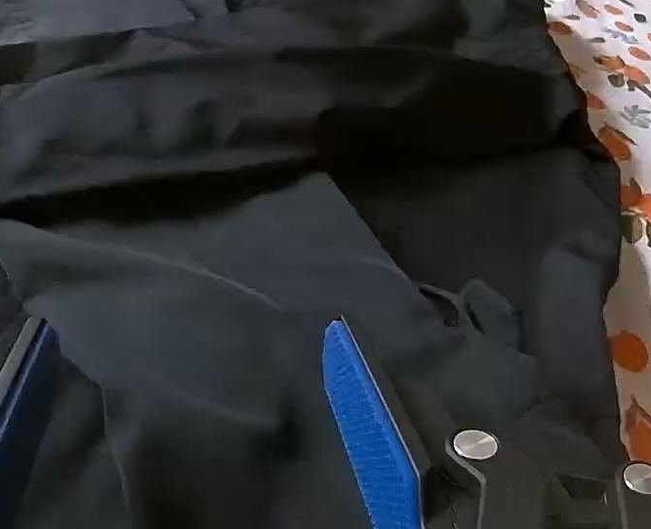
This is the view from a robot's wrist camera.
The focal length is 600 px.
Prompt: the depth at the spot at (516, 195)?
Response: 10.5 inches

Prompt: What's the straight distance from the spot at (555, 456) over to the spot at (516, 195)?
Response: 6.6 inches

Prompt: I'm checking: the spot at (555, 456) further than 10 inches from the camera? True or false?
Response: false

